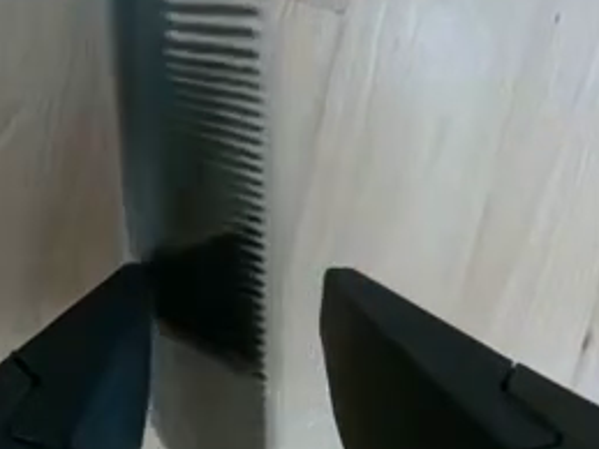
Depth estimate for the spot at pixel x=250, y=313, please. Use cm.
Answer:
9.6
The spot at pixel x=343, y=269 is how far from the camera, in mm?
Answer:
108
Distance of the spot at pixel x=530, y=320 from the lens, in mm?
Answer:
182
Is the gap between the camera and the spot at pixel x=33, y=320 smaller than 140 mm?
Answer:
yes
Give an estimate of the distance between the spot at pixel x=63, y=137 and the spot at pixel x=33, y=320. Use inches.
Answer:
1.1
